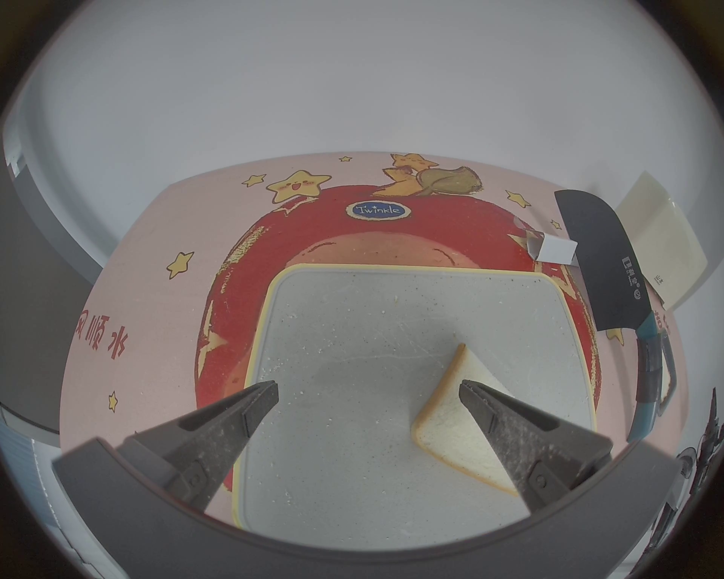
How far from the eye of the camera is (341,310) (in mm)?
136

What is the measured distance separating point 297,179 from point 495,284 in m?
0.26

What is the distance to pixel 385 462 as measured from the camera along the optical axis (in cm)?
8.5

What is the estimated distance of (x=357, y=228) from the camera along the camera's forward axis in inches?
7.21

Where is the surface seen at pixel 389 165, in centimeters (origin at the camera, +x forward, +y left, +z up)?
(26.0, -4.1, 18.0)

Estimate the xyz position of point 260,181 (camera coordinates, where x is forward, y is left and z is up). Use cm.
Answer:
(24.8, 14.6, 15.7)

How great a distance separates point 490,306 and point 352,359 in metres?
0.11

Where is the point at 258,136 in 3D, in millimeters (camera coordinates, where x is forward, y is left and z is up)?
(257, 171, 255)

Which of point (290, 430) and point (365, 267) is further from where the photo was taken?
point (365, 267)

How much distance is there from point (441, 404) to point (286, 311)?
115 mm

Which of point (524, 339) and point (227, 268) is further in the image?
point (227, 268)

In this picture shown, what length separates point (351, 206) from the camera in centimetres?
20.4

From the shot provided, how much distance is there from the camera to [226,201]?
22.5cm

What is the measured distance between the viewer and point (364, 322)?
0.430 feet

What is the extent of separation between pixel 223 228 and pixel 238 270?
3.06 inches

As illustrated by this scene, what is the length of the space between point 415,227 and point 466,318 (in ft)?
0.33

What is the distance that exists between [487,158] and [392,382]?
1.297 ft

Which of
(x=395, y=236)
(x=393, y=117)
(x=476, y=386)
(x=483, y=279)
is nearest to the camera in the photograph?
(x=476, y=386)

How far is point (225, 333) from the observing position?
129mm

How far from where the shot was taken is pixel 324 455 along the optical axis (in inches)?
3.46

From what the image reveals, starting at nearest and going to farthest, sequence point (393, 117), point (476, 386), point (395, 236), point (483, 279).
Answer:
point (476, 386) < point (483, 279) < point (395, 236) < point (393, 117)

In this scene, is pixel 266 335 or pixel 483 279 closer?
pixel 266 335

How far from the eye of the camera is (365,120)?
249mm
